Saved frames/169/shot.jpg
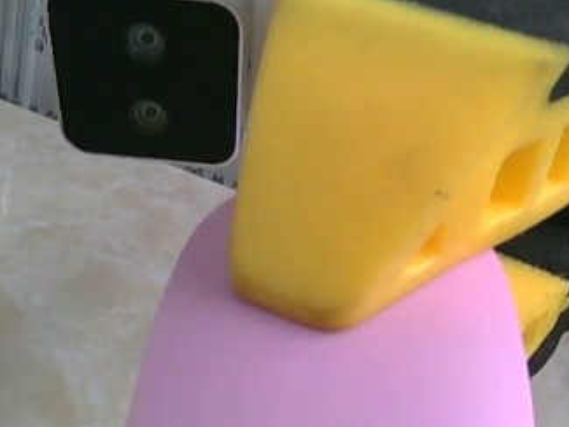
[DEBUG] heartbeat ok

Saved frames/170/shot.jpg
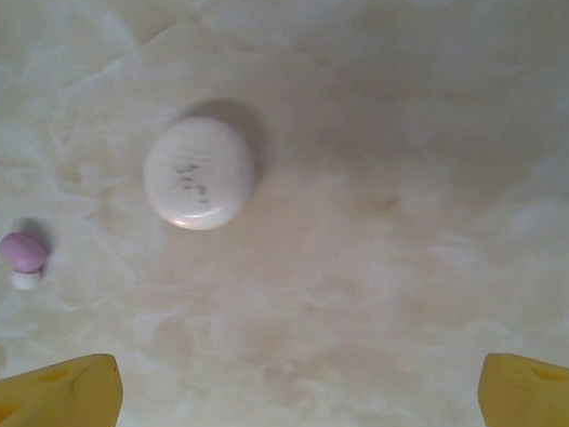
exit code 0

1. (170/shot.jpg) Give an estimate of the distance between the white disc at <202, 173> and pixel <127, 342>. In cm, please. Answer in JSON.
{"answer_cm": 9.1}
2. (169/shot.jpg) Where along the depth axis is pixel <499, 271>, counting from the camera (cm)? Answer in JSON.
{"answer_cm": 7.9}
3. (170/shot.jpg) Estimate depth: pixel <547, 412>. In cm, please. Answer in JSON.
{"answer_cm": 6.9}
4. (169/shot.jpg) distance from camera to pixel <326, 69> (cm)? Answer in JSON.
{"answer_cm": 7.3}
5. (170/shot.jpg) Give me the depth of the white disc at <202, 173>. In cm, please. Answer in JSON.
{"answer_cm": 18.5}
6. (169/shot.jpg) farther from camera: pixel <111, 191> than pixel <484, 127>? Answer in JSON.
{"answer": true}
